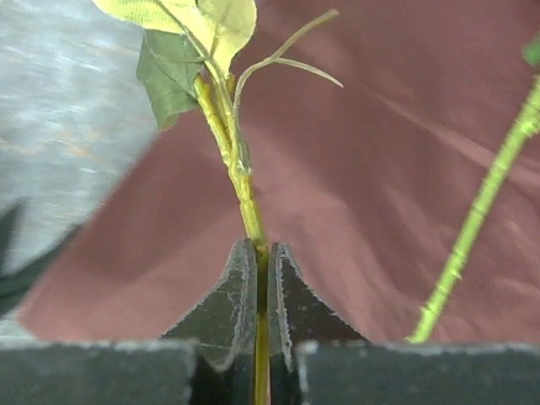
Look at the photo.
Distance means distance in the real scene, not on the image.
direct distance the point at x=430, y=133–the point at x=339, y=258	9.4 cm
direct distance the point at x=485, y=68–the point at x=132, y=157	24.6 cm
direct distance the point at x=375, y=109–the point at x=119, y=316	21.4 cm
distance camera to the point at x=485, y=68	28.7 cm
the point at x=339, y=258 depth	29.4 cm
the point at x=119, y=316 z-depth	32.1 cm
